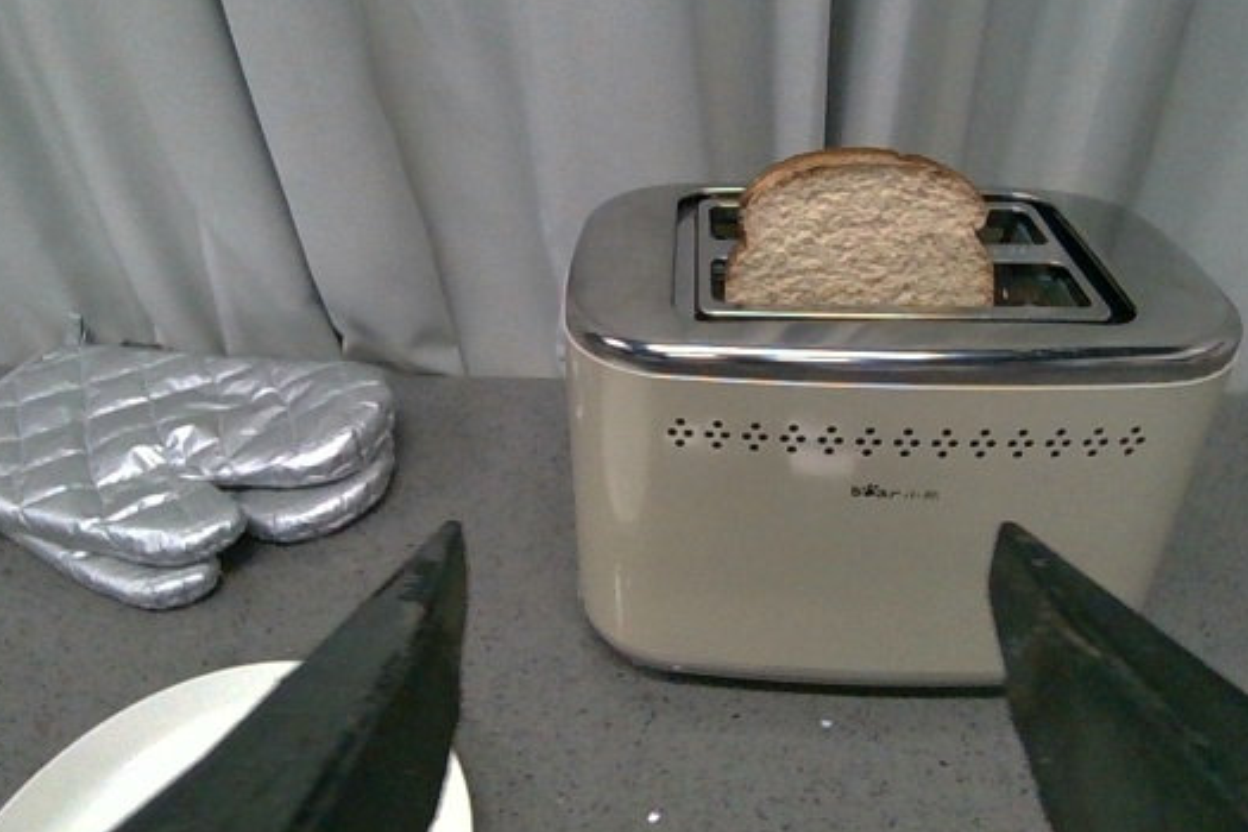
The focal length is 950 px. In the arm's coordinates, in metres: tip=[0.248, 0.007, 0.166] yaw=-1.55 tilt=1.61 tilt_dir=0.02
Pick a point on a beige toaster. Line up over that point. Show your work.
Beige toaster: pixel (897, 464)
Going straight down, the gripper lands: below the image
Error right in the image: about 0.083 m
Error up in the image: about 0.201 m
Image right, in the arm's axes = (cos(yaw), sin(yaw)) = (cos(-1.55), sin(-1.55)) = (0.021, -1.000)
Image up, in the arm's axes = (-sin(yaw), cos(yaw)) = (1.000, 0.021)
Move = error right * image right + error up * image up = 0.083 * (0.021, -1.000) + 0.201 * (1.000, 0.021) = (0.203, -0.079) m
Goal = tip + move = (0.248, 0.007) + (0.203, -0.079) = (0.451, -0.072) m
Distance to move = sqrt(0.203^2 + (-0.079)^2) = 0.218 m
Lined up already (within 0.02 m)? 0.218 >= 0.02, so no
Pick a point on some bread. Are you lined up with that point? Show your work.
Bread: pixel (856, 234)
Going straight down, the gripper lands: below the image
Error right in the image: about 0.073 m
Error up in the image: about 0.254 m
Image right, in the arm's axes = (cos(yaw), sin(yaw)) = (cos(-1.55), sin(-1.55)) = (0.021, -1.000)
Image up, in the arm's axes = (-sin(yaw), cos(yaw)) = (1.000, 0.021)
Move = error right * image right + error up * image up = 0.073 * (0.021, -1.000) + 0.254 * (1.000, 0.021) = (0.256, -0.068) m
Goal = tip + move = (0.248, 0.007) + (0.256, -0.068) = (0.504, -0.061) m
Distance to move = sqrt(0.256^2 + (-0.068)^2) = 0.265 m
Lined up (within 0.02 m)? 0.265 >= 0.02, so no
